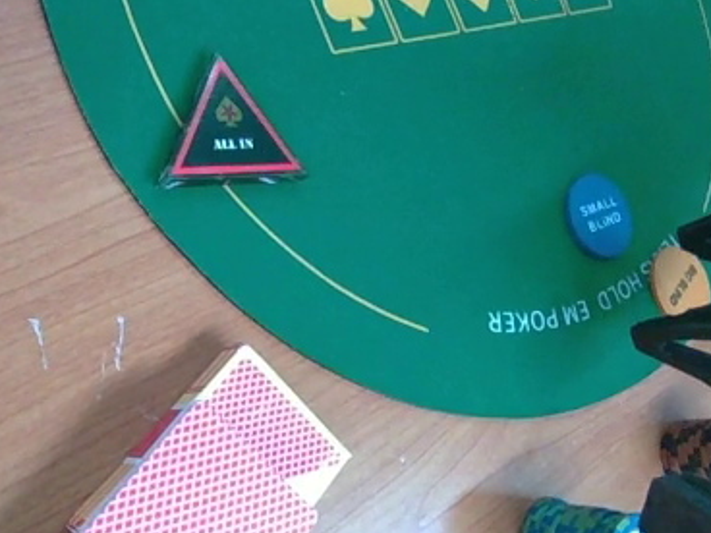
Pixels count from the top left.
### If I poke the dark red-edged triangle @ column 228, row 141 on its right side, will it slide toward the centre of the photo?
No

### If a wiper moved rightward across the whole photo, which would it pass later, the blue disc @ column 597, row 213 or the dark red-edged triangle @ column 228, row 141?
The blue disc

